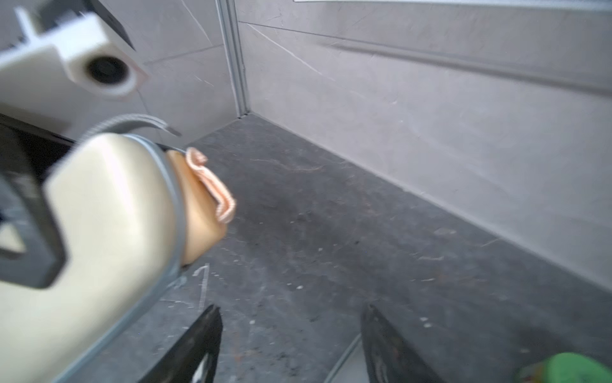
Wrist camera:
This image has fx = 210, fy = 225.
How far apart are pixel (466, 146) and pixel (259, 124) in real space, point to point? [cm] Approximately 50.6 cm.
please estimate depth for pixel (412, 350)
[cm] Approximately 6.7 cm.
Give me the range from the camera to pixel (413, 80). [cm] Approximately 36.8 cm.
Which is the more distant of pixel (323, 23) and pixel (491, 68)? Pixel (323, 23).
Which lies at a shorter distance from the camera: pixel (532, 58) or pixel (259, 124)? Pixel (532, 58).
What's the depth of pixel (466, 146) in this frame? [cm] Approximately 35.9 cm.
